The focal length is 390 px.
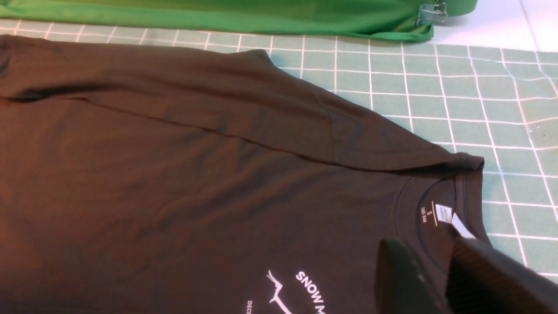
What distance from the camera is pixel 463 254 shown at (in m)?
0.10

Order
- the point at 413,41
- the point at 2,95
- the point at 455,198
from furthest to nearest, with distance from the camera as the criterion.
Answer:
the point at 413,41, the point at 2,95, the point at 455,198

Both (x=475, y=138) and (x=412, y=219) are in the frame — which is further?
(x=475, y=138)

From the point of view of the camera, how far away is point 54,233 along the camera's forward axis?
1.366 ft

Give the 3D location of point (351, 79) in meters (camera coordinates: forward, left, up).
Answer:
(0.559, -0.091, 0.120)

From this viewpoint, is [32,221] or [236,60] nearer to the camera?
[32,221]

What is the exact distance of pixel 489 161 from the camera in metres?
0.48

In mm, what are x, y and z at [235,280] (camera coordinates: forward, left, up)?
(394, 51, -115)

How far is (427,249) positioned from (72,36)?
0.58 m

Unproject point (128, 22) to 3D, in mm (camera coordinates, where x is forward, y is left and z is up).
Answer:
(611, 243, 219)

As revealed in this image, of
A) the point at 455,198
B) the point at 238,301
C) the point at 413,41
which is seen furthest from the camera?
the point at 413,41

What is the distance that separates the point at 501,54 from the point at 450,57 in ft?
0.25

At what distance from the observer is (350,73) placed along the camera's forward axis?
0.57 m

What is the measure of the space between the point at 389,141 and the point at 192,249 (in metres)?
0.26

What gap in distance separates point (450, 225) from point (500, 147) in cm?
14.3

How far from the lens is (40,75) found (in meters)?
0.54

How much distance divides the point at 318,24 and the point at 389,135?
22.4cm

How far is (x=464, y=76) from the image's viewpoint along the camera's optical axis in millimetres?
564

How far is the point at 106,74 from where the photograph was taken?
0.53 metres

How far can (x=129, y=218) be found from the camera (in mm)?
429

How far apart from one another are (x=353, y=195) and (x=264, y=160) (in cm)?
11.3

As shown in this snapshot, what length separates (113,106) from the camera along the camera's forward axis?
516mm

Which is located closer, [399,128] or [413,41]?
[399,128]
